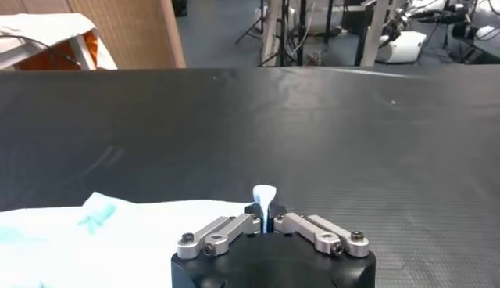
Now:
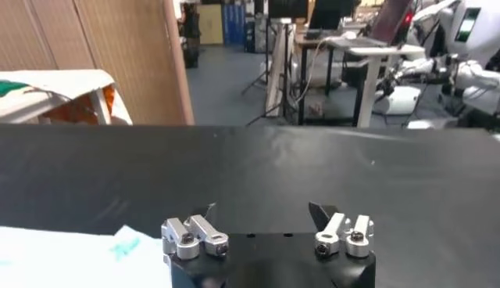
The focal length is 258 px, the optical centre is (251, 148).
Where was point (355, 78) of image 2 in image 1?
[356, 24]
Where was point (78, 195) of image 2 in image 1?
[65, 146]
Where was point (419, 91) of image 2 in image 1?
[424, 35]
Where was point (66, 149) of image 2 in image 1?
[47, 98]
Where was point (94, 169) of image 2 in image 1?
[81, 118]
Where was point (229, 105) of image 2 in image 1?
[223, 56]
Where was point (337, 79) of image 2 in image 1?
[336, 25]
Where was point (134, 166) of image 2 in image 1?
[126, 113]
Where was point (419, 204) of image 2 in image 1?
[445, 145]
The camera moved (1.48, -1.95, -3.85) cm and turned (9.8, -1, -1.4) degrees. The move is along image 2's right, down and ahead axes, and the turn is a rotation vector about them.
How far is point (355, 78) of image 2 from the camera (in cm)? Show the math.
Same point in image 1: (356, 24)
Lens distortion: small
Corrected for the turn = (356, 24) rotated by (-9.8, 1, 1.4) degrees = (357, 76)
Shift in x = 357 - 355 = 2 px, too small to triangulate
Depth ~ 349.6 cm
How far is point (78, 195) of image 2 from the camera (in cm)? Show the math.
Same point in image 1: (65, 146)
Lens distortion: small
Corrected for the turn = (65, 146) rotated by (-9.8, 1, 1.4) degrees = (69, 186)
Shift in x = 69 - 78 = -9 px, too small to triangulate
Depth ~ 36.3 cm
